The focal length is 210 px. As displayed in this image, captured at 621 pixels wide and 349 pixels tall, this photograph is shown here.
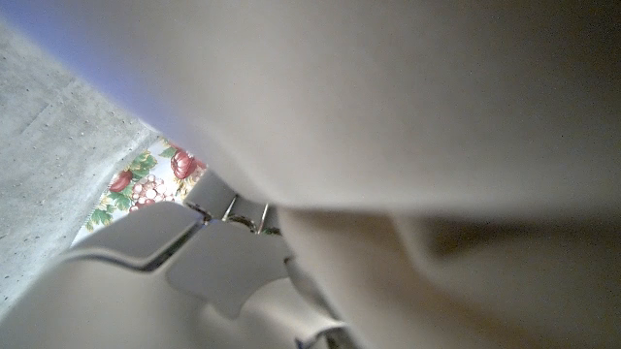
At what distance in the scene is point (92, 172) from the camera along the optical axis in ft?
1.40

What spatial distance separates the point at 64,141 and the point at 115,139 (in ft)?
0.28

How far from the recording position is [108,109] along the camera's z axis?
0.40 metres

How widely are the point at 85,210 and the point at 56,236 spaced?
0.06 m

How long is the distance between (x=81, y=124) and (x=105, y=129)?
4.2 cm

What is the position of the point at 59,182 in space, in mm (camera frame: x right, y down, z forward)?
(-432, 5, 378)

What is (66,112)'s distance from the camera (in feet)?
1.12

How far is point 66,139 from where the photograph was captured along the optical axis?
1.172 ft

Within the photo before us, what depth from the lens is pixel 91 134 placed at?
0.39m

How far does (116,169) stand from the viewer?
464 millimetres

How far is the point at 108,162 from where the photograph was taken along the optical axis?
448 mm

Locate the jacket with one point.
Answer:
[389, 97]

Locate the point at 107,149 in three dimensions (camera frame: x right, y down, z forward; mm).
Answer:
(-400, -55, 433)

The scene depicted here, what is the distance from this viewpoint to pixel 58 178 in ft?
1.23

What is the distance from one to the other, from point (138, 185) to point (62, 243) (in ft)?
0.55
